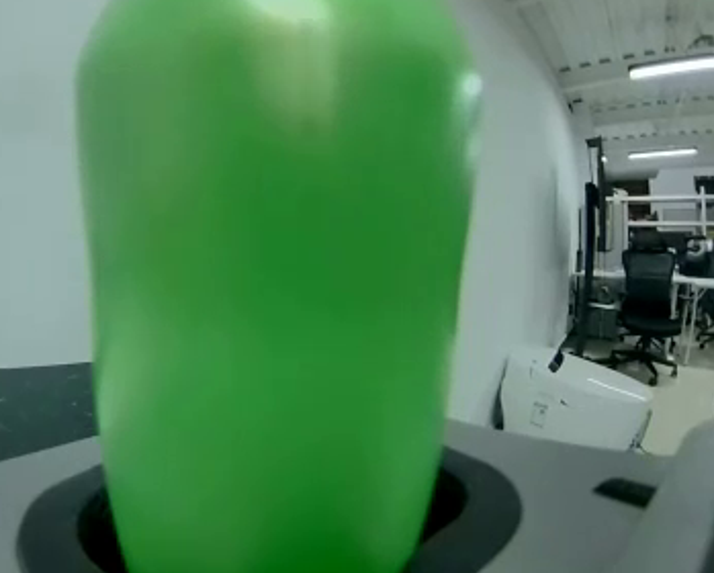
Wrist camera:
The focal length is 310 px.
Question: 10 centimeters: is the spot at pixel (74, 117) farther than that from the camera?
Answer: Yes

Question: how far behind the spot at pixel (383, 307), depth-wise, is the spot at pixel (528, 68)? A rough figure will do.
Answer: 172 centimeters

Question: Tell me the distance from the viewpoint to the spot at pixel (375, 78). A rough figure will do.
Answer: 5 centimeters

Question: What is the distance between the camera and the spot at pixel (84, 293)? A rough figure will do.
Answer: 29 centimeters

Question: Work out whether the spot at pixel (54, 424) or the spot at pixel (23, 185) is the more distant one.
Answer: The spot at pixel (23, 185)

